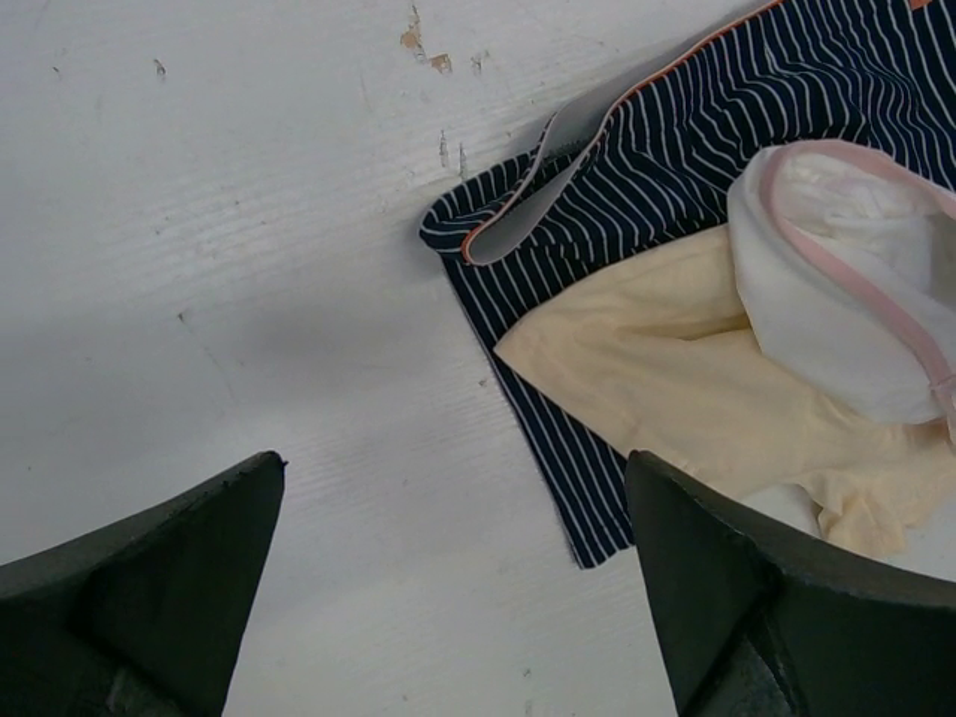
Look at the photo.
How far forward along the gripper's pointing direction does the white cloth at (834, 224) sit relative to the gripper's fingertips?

98 mm

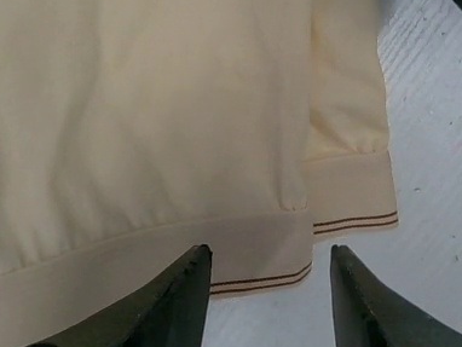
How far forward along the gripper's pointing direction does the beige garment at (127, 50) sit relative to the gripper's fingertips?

70 mm

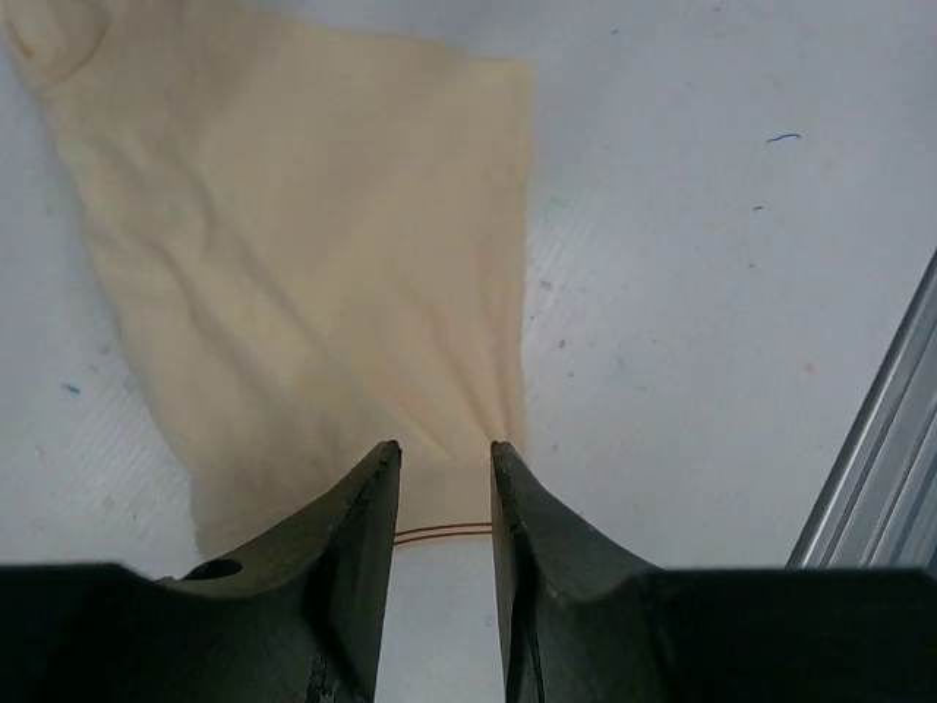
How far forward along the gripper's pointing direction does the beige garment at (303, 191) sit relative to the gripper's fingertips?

132 mm

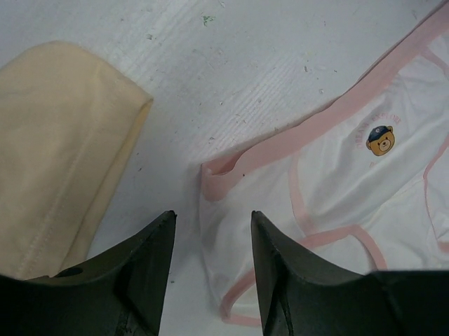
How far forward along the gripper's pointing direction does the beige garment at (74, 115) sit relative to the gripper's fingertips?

28 mm

